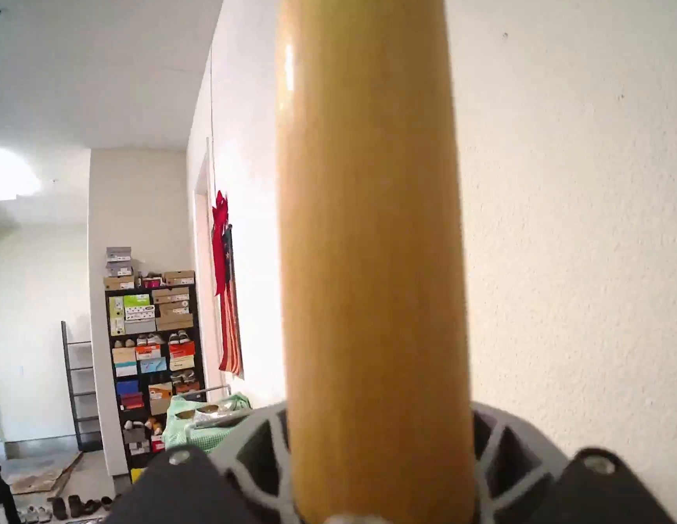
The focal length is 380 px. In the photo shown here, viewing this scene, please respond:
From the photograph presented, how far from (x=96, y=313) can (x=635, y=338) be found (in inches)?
154.04

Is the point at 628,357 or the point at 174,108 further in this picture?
the point at 174,108

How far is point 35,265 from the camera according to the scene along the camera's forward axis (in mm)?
5133

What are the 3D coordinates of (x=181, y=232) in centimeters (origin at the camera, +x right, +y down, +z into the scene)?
(-153.2, -29.1, 377.5)

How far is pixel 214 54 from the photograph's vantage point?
93.53 inches

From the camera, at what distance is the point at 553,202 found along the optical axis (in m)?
0.391

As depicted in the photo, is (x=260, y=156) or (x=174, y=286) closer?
(x=260, y=156)

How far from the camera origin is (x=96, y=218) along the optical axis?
3.538 meters

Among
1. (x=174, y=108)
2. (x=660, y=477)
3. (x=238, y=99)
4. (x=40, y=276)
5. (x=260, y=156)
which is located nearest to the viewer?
(x=660, y=477)

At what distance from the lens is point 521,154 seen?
0.426 metres

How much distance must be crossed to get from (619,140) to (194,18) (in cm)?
258.9

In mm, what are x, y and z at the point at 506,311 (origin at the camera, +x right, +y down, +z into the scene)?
(211, 61, 454)

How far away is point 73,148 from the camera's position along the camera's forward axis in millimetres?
3586

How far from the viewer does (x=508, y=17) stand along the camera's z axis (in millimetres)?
429

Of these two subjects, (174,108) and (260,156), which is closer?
(260,156)

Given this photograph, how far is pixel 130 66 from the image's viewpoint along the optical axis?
101.01 inches

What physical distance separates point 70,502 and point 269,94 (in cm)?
383.8

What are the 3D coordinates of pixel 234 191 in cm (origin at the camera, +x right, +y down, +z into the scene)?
(-50.3, -34.0, 187.0)

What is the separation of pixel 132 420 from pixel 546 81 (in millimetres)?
3818

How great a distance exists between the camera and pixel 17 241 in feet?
16.740

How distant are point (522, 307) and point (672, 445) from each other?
215 mm

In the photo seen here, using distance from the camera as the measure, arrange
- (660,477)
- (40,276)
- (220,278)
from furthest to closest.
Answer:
1. (40,276)
2. (220,278)
3. (660,477)

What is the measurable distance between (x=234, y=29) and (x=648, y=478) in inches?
87.21
